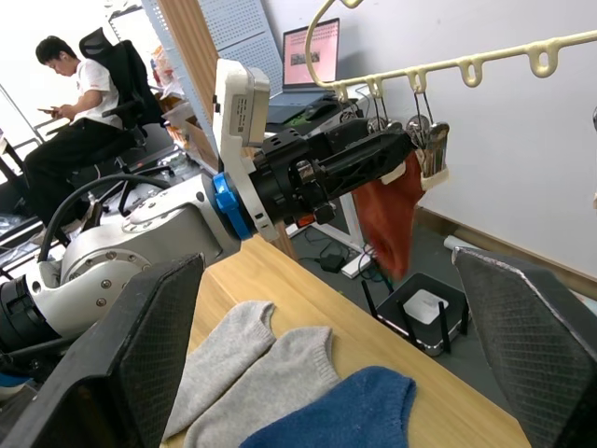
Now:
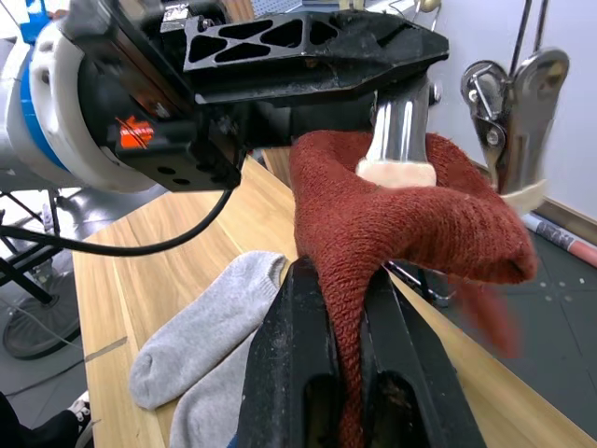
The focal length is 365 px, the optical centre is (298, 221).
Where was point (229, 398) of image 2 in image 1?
[231, 424]
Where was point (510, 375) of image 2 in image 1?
[457, 380]
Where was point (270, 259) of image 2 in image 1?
[262, 306]
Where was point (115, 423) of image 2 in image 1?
out of view
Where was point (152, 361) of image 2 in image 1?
hidden
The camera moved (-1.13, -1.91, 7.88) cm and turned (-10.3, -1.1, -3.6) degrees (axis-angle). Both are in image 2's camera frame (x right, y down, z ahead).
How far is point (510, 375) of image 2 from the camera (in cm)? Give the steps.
In image 1: (457, 380)
Lens distortion: small
Without the rotation = (457, 380) rotated by (10.3, 1.1, 3.6) degrees = (448, 317)
Shift in x = 448 − 510 = -62 px
Pixels from centre = 448 − 298 = 150 px
Depth = (focal length × move right − pixels from centre × move ahead) ÷ shift = (365 × (-1.13) − 150 × 7.88) ÷ (-62) = (-412.45 − 1182) ÷ (-62) = -1594.45 ÷ (-62) = 25.7 cm
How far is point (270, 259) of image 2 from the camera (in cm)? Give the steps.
In image 1: (262, 306)
Lens distortion: small
Without the rotation = (262, 306) rotated by (10.3, 1.1, 3.6) degrees = (267, 237)
Shift in y = 237 − 259 = -22 px
Pixels from centre = 237 − 221 = 16 px
Depth = (focal length × move down − pixels from centre × move ahead) ÷ shift = (365 × (-1.91) − 16 × 7.88) ÷ (-22) = (-697.15 − 126.08) ÷ (-22) = -823.23 ÷ (-22) = 37.4 cm
